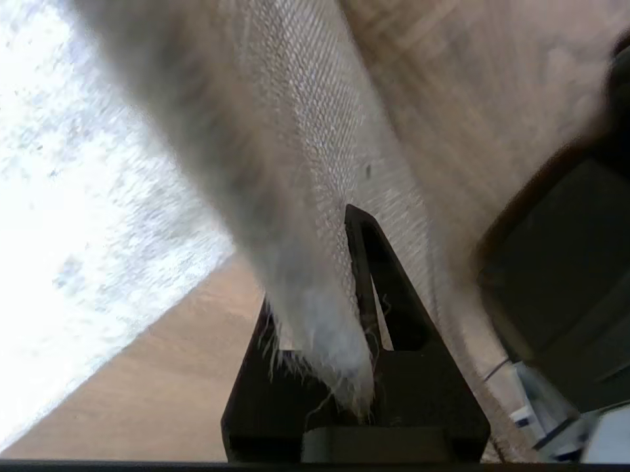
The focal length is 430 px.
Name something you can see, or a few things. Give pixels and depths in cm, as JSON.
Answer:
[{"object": "floor", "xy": [163, 386], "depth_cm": 57.4}]

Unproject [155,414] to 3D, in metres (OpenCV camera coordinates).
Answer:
(-0.242, 0.270, 0.627)

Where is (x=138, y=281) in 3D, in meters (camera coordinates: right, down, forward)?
(-0.172, 0.044, 0.406)

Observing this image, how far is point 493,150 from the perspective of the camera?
1.491 ft

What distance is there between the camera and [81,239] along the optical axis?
348 mm

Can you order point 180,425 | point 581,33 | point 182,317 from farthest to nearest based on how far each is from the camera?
point 180,425 → point 182,317 → point 581,33

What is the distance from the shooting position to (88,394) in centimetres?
52.7

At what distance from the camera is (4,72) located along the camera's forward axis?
0.246m

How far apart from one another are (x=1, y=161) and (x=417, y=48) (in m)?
0.316

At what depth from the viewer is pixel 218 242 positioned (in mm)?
406

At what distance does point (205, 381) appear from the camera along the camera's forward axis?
1.962ft

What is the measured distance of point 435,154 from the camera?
0.431 metres

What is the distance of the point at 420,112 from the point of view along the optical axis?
388 millimetres

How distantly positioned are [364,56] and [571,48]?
0.208m

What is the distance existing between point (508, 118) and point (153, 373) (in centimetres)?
50.9

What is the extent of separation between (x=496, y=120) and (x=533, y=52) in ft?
0.216

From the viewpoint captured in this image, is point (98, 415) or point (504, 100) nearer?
point (504, 100)

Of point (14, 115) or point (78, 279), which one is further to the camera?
point (78, 279)
